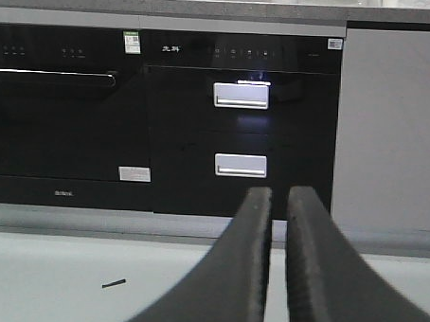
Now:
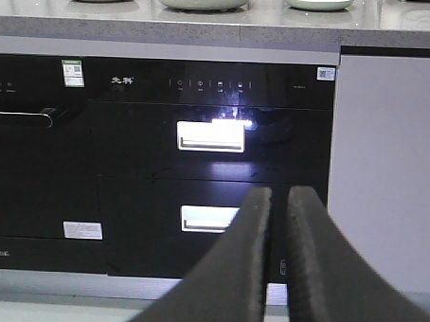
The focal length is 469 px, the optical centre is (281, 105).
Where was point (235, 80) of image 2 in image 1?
[261, 49]
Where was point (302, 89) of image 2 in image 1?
[316, 56]
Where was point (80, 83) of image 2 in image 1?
[138, 51]
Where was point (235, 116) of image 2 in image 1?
[261, 79]
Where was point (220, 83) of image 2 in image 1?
[249, 51]
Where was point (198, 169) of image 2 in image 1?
[230, 122]
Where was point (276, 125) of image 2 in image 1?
[294, 86]
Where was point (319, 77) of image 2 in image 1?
[329, 46]
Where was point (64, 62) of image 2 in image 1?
[125, 34]
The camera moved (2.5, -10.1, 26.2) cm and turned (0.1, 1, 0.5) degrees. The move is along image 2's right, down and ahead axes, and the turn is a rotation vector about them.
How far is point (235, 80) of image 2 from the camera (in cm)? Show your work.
Match in image 1: (261, 49)
Lens distortion: small
With the camera's turn undone = (261, 49) rotated by (-0.1, -1, -0.5) degrees = (252, 50)
Parallax in y = 50 − 80 = -30 px
Pixels from centre = 50 − 105 = -55 px
Depth = (focal length × move down − pixels from centre × move ahead) / parallax = (469 × (-10.1) − (-55) × 26.2) / (-30) = (-4736.9 − (-1441)) / (-30) = -3295.9 / (-30) = 109.9 cm
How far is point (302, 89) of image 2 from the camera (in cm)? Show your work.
Match in image 1: (316, 56)
Lens distortion: small
With the camera's turn undone = (316, 56) rotated by (-0.1, -1, -0.5) degrees = (307, 57)
Parallax in y = 57 − 89 = -32 px
Pixels from centre = 57 − 105 = -48 px
Depth = (focal length × move down − pixels from centre × move ahead) / parallax = (469 × (-10.1) − (-48) × 26.2) / (-32) = (-4736.9 − (-1257.6)) / (-32) = -3479.3 / (-32) = 108.7 cm
